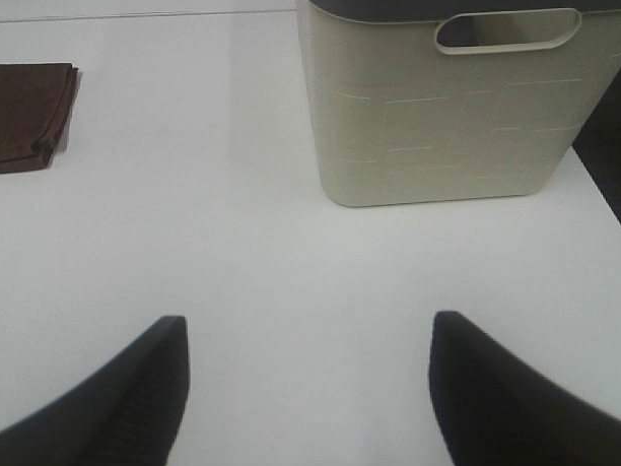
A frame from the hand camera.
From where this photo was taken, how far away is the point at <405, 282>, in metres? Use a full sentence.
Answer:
Looking through the camera, the point at <405, 282> is about 0.411 m away.
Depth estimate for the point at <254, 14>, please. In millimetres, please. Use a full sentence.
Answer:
From the viewpoint of this photo, the point at <254, 14> is 669 mm away.
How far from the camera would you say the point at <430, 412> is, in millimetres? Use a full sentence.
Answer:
The point at <430, 412> is at a depth of 349 mm.
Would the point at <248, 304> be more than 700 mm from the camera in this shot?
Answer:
no
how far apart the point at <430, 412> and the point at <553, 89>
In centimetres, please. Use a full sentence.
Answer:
The 3D distance between the point at <430, 412> and the point at <553, 89> comes to 24.0 cm.
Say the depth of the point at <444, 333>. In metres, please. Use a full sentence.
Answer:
Looking through the camera, the point at <444, 333> is about 0.110 m away.
